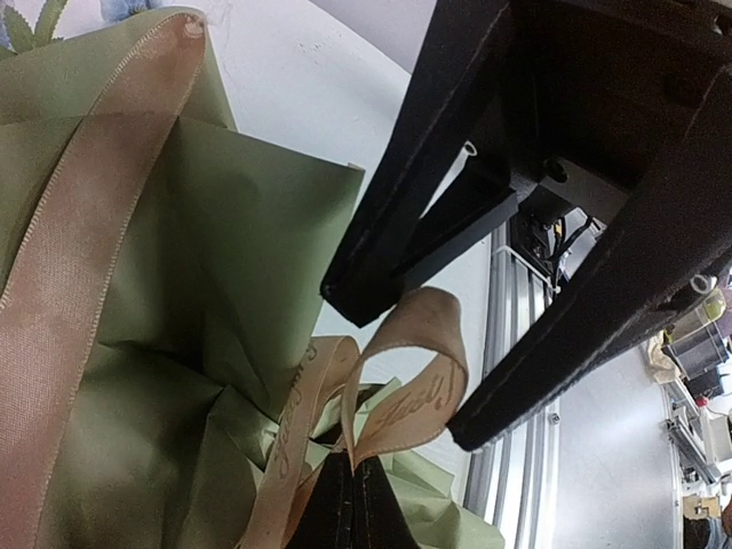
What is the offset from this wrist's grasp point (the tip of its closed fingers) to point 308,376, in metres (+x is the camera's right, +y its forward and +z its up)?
(-0.017, 0.036, 0.014)

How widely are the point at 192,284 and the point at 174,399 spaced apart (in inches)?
1.68

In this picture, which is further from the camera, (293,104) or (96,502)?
(293,104)

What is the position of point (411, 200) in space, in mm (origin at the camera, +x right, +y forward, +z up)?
(11, 78, 14)

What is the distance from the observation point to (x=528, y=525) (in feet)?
0.747

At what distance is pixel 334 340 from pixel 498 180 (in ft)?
0.242

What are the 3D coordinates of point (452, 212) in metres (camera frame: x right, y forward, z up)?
(0.026, 0.102, 0.015)

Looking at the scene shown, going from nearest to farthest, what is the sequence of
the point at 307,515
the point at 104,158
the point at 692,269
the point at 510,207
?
the point at 692,269 → the point at 307,515 → the point at 104,158 → the point at 510,207

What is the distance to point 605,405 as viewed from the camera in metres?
0.383

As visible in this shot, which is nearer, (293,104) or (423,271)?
(423,271)

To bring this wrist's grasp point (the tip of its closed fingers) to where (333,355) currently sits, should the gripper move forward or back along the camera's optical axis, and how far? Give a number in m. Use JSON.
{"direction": "forward", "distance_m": 0.034}

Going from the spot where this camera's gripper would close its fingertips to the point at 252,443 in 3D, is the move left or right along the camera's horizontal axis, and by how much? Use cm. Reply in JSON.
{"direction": "left", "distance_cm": 3.7}

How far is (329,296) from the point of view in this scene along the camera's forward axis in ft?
0.267

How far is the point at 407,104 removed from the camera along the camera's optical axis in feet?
0.247

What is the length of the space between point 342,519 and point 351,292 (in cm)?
4.7

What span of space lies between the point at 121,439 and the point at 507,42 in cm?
14.9

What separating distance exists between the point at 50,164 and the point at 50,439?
0.225 ft

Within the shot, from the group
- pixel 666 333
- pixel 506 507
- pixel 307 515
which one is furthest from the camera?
pixel 666 333

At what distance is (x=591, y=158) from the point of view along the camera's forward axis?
0.091 meters

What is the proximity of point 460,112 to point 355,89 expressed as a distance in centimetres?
37.9

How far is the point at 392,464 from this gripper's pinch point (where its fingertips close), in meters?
0.115

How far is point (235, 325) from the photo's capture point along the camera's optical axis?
13.2cm

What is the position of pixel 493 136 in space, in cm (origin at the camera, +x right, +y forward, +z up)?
(3.5, 9.2, 3.4)

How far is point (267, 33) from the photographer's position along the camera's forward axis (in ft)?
1.215

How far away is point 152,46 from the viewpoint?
9.9cm

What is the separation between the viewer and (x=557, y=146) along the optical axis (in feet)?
0.324

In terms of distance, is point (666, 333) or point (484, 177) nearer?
point (484, 177)
